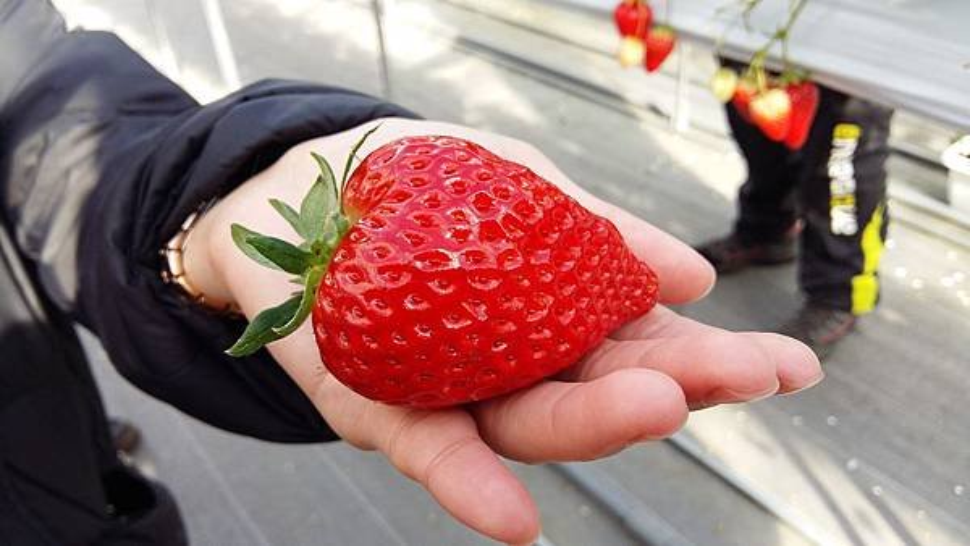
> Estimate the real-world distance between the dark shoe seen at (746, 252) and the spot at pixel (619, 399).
approximately 1.4 meters
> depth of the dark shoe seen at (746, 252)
approximately 2.3 meters
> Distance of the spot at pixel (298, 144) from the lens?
approximately 1.3 meters
